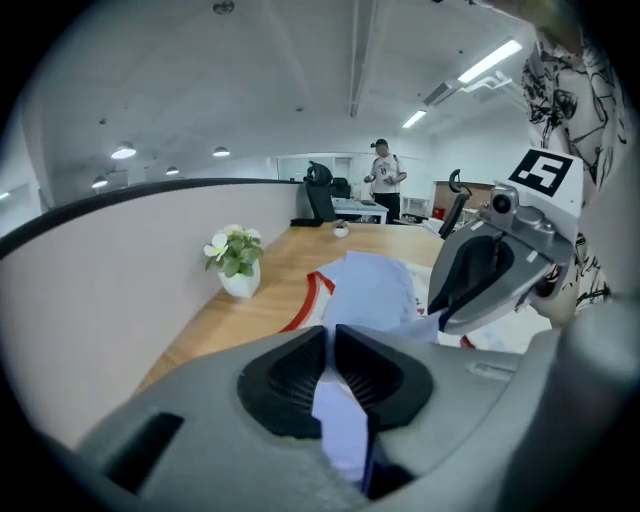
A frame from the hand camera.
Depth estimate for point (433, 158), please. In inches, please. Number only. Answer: 155.1
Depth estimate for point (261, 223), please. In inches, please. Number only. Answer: 19.8
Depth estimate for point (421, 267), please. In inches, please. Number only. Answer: 15.5
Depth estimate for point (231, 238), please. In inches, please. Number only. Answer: 10.1
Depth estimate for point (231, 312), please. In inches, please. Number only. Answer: 10.0
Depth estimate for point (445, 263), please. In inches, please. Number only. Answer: 4.6
